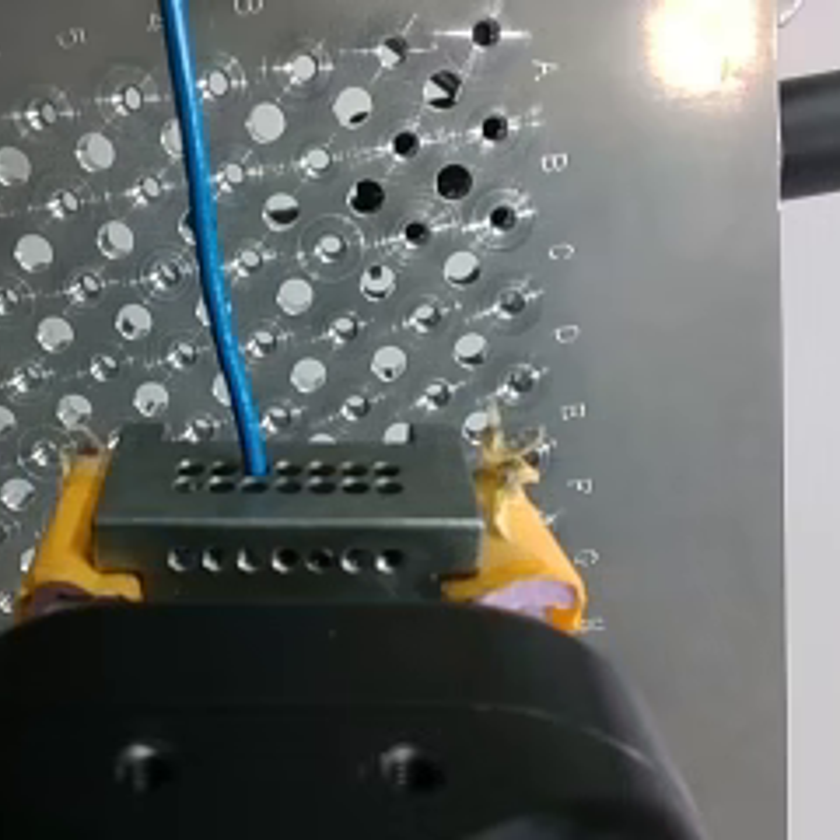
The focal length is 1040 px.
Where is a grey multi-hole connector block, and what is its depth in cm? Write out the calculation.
Pixel: (351, 526)
Edges: (99, 512), (477, 512)
Apparent size = 477 − 99 = 378 px
Real size ≈ 4.3 cm
Distance = focal length × real size ÷ apparent size = 1040 × 4.3 ÷ 378 = 11.8 cm
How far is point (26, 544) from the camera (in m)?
0.281
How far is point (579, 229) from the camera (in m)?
0.248
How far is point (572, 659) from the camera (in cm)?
8.5
